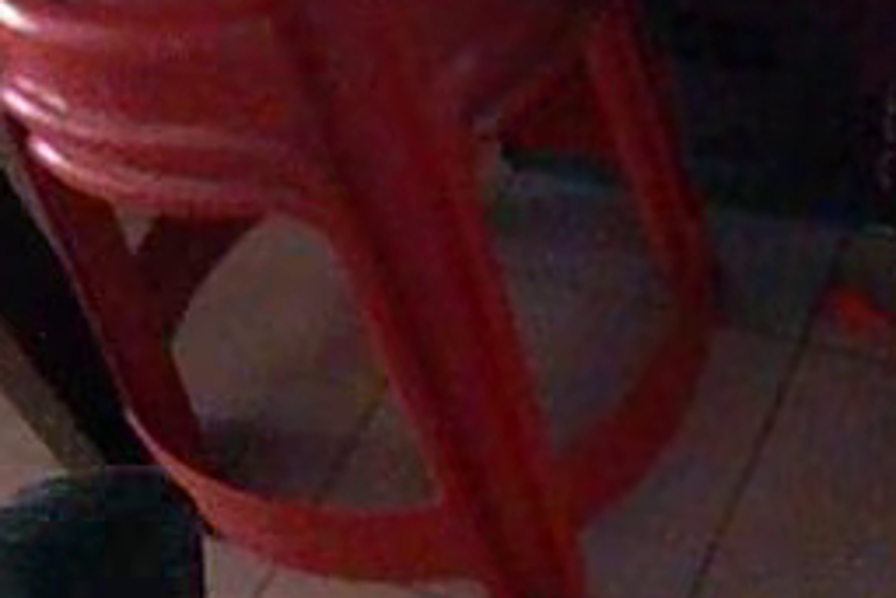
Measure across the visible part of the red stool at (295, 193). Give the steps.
Actual size ~ 34.1 cm
Edges: (69, 264), (657, 82)
Size in the image = sqrt((657 - 69)**2 + (264 - 82)**2) = 616 px
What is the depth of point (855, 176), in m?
1.004
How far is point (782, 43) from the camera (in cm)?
93.5
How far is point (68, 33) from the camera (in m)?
0.588
